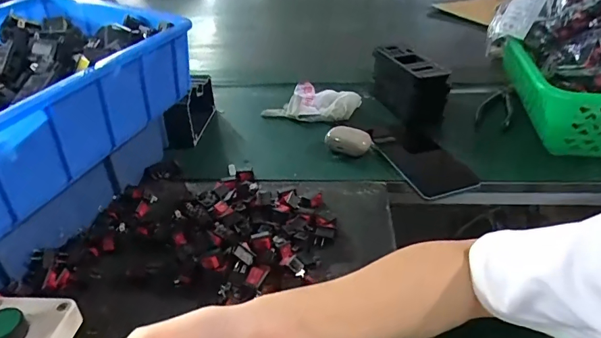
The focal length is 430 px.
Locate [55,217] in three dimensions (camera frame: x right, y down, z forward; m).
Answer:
(-0.235, 0.046, 0.411)

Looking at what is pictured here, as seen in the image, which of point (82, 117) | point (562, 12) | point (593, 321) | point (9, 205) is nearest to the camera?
point (593, 321)

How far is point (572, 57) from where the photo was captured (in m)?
0.542

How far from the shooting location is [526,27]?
59.9 cm

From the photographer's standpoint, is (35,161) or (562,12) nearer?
(35,161)

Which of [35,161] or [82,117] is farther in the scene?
[82,117]

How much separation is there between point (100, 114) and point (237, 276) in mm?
185

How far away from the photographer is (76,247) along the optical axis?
413 mm

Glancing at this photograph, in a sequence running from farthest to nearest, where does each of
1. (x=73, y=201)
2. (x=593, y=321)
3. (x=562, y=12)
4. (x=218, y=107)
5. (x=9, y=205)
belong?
(x=218, y=107) > (x=562, y=12) > (x=73, y=201) > (x=9, y=205) > (x=593, y=321)

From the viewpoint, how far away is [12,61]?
1.283ft

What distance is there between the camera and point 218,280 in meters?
0.378

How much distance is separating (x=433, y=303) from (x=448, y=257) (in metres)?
0.041

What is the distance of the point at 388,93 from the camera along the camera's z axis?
2.312 feet

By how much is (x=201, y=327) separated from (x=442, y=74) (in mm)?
505

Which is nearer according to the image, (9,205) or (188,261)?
(9,205)

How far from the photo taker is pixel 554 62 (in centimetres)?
55.4

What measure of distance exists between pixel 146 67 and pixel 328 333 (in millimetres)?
296

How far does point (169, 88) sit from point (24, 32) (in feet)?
0.453

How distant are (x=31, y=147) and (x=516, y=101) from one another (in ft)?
1.979

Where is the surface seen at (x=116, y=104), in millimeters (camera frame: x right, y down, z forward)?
(-166, -58, 387)

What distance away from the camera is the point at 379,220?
0.457m

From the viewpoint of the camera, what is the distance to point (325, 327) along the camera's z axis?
270 millimetres

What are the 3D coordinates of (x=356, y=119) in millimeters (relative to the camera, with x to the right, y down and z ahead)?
(92, -80, 699)
